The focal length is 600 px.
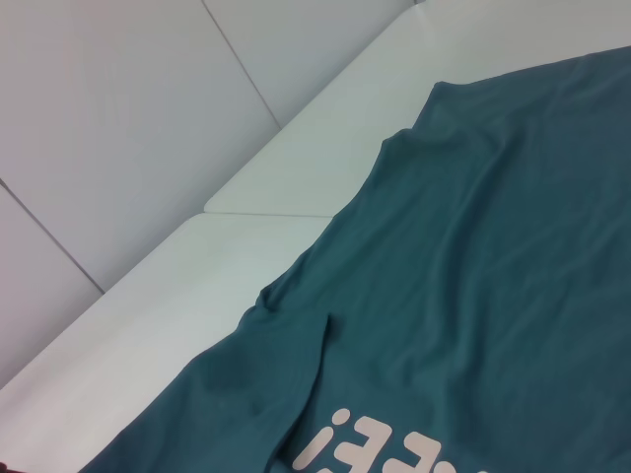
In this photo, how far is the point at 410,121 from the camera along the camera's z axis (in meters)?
0.72

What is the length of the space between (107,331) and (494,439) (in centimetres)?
51.3

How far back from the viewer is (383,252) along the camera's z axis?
20.69 inches

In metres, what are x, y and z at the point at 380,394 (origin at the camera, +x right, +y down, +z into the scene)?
(0.039, 0.103, 0.396)

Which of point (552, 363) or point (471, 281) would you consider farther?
point (471, 281)

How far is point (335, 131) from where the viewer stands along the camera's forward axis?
0.83 m

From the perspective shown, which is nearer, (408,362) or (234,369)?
(408,362)

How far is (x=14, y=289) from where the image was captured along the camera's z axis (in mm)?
793

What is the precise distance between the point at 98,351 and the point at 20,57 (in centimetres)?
38.5

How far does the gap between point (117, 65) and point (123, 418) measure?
51.0 centimetres

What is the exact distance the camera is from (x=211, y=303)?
62.8cm

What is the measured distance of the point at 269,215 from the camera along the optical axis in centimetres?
72.8

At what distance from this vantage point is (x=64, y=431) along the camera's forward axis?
0.58 metres

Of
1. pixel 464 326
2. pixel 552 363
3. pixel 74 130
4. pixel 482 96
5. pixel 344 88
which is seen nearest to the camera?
pixel 552 363

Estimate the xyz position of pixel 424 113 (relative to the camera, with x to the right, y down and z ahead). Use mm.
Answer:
(121, -146, 697)

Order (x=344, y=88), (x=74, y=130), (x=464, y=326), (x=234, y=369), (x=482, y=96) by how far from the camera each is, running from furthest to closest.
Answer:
1. (x=344, y=88)
2. (x=74, y=130)
3. (x=482, y=96)
4. (x=234, y=369)
5. (x=464, y=326)

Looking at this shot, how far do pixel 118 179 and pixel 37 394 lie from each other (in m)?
0.32

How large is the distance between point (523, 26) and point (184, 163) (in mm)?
514

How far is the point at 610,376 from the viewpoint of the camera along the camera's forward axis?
319 mm

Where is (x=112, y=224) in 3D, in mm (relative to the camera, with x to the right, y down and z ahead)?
(-299, -22, 864)

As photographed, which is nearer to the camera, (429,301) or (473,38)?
(429,301)

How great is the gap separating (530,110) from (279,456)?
1.308 feet

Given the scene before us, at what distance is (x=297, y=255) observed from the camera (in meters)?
0.61
